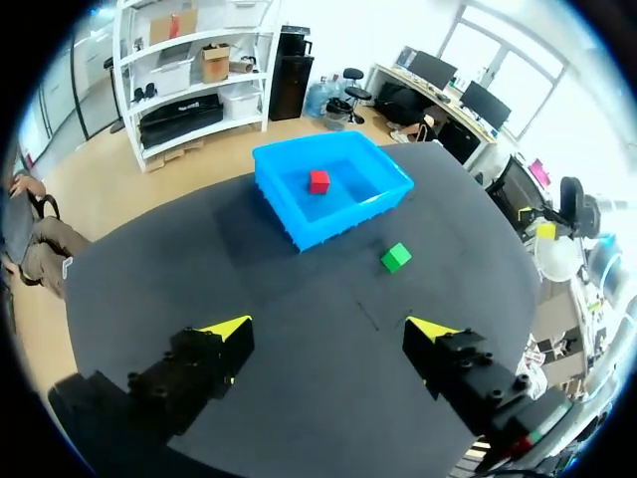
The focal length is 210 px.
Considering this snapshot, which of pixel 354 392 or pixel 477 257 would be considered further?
pixel 477 257

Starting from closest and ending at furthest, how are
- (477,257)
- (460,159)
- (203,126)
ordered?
(477,257)
(203,126)
(460,159)

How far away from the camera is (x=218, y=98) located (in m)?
1.253

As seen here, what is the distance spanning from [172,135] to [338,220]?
162.5 cm

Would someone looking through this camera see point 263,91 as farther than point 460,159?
No

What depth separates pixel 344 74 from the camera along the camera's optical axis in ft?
5.443

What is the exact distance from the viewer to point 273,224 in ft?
1.011

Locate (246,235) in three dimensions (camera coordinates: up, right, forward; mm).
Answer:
(12, -118, 288)

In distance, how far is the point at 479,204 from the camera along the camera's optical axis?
52.5 cm

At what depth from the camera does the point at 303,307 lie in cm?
25.6

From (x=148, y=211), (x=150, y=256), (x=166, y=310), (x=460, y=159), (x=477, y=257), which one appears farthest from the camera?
(x=460, y=159)

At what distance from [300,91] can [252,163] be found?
900mm

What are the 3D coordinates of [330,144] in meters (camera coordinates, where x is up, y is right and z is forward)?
(0.188, 0.005, 0.368)

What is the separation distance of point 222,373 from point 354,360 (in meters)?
0.207

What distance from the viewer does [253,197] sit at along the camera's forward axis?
0.325 m

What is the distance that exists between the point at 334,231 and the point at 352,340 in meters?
0.154

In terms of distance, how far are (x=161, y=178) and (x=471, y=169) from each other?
11.141 ft

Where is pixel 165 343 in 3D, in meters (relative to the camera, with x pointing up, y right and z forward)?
(-0.123, -0.201, 0.179)

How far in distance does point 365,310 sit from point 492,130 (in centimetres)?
280.3

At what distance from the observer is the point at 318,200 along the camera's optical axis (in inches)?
13.70

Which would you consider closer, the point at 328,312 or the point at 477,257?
the point at 328,312

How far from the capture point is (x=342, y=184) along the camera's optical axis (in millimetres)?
383

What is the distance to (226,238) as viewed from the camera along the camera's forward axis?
278mm
